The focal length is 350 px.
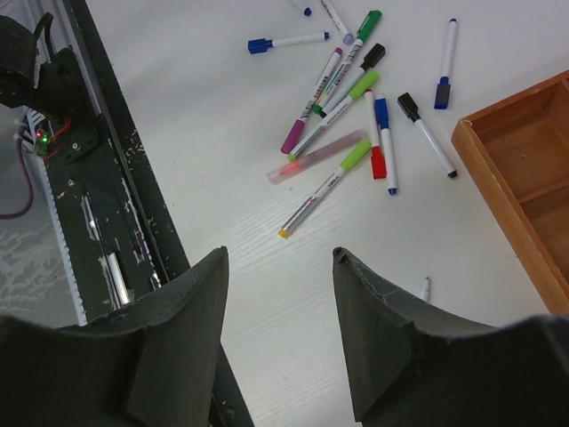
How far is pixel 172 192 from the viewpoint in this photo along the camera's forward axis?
1.455ft

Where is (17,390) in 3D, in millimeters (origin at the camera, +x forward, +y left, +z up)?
(35, 28, -18)

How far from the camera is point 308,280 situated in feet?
1.215

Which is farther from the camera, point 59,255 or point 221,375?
point 59,255

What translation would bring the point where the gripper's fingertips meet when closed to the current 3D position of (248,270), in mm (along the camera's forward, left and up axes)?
(243, 39, -47)

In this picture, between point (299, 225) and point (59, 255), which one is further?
point (59, 255)

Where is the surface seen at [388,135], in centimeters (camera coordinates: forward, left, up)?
(36.9, -11.0, 8.4)

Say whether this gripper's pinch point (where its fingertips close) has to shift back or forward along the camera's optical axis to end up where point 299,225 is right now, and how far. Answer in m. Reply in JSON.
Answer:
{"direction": "forward", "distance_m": 0.236}

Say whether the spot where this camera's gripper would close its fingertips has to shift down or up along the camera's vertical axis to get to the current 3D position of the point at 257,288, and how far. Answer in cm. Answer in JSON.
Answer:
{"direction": "down", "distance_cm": 6.5}

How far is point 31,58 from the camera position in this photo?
42.3cm

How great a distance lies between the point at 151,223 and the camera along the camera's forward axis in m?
0.454

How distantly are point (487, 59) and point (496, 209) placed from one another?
16.7 cm

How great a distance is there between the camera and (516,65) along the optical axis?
35.3cm

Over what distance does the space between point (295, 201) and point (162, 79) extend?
10.71 inches

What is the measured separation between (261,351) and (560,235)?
0.308 metres

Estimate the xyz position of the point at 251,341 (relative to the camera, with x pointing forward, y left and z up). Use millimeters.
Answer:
(375, 36, -137)

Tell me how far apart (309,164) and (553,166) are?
235 millimetres

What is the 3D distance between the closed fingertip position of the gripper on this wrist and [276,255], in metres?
0.239

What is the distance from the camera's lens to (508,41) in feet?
1.182

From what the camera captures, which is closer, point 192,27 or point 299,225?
point 299,225

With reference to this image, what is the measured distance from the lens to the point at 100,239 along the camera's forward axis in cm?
45.6

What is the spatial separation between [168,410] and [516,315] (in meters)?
0.335

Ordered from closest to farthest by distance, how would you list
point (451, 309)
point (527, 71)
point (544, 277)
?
point (544, 277) → point (451, 309) → point (527, 71)

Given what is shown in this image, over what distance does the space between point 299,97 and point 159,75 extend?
21.6 centimetres

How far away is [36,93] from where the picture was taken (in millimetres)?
452

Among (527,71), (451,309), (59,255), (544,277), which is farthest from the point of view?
(59,255)

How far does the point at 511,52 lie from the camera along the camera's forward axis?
357 millimetres
